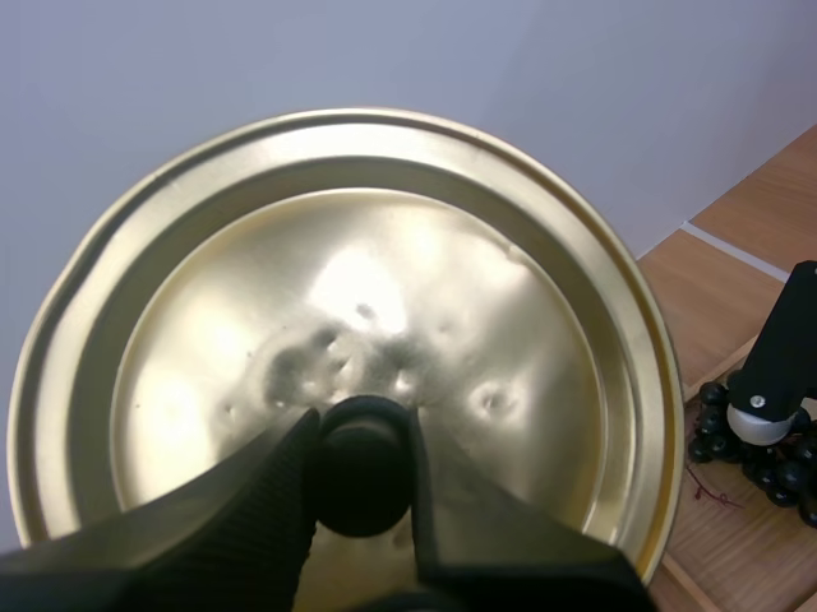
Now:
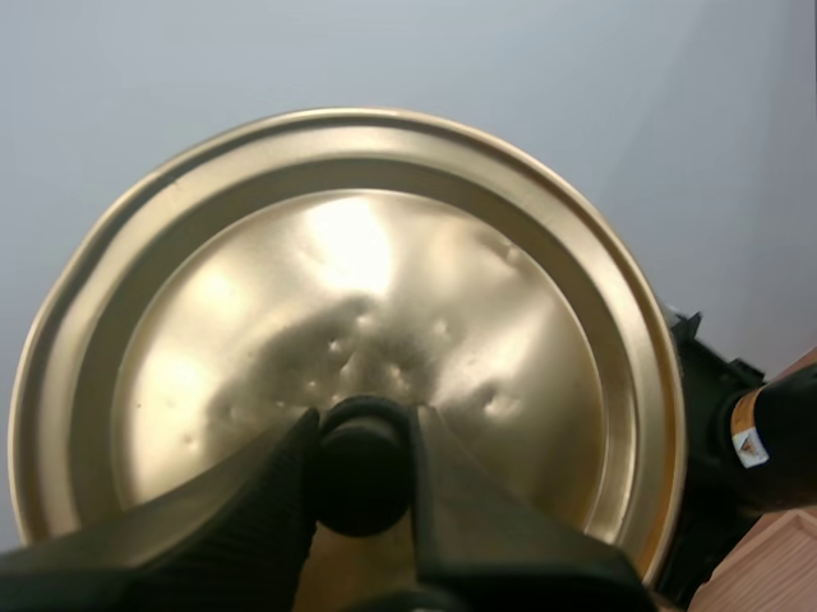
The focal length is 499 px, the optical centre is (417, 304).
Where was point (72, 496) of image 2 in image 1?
moved
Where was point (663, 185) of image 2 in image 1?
out of view
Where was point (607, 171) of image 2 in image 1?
out of view
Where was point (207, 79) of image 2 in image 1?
out of view
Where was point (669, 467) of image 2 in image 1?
moved
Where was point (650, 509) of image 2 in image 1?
moved
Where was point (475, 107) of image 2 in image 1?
out of view
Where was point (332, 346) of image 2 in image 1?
moved
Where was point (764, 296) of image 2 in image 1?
[800, 39]
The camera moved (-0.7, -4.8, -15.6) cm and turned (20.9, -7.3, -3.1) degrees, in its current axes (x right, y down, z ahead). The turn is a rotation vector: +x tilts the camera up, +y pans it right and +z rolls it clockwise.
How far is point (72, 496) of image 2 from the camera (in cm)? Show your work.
In image 1: it moved, so can't triangulate
Depth ≈ 13.0 cm
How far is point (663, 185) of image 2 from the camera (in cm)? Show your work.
In image 1: out of view, so can't triangulate
Depth ≈ 53.0 cm
